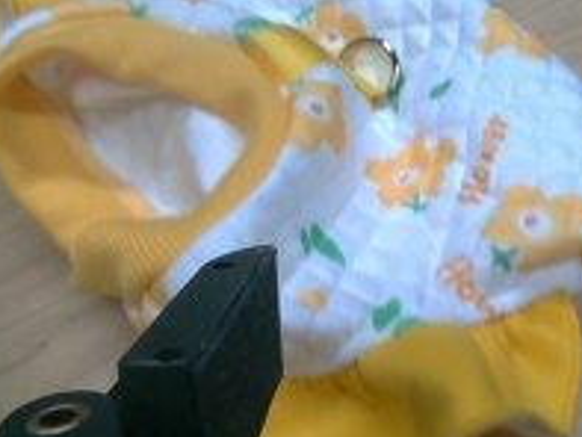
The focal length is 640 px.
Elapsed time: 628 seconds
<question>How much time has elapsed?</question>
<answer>628 seconds have elapsed.</answer>
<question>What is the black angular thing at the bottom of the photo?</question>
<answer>It is part of the gripper.</answer>
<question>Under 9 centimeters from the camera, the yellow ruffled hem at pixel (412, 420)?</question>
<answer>No</answer>
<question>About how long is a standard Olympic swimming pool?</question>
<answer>An Olympic swimming pool is 50 metres long.</answer>
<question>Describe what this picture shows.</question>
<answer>A small white quilted garment with orange flowers and yellow trim lies on a wooden surface, with a black gripper part in front of it.</answer>
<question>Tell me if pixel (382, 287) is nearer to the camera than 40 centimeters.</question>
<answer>Yes</answer>
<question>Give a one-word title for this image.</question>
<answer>Garment</answer>
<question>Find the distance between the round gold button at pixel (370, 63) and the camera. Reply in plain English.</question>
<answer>21.6 centimeters from the camera.</answer>
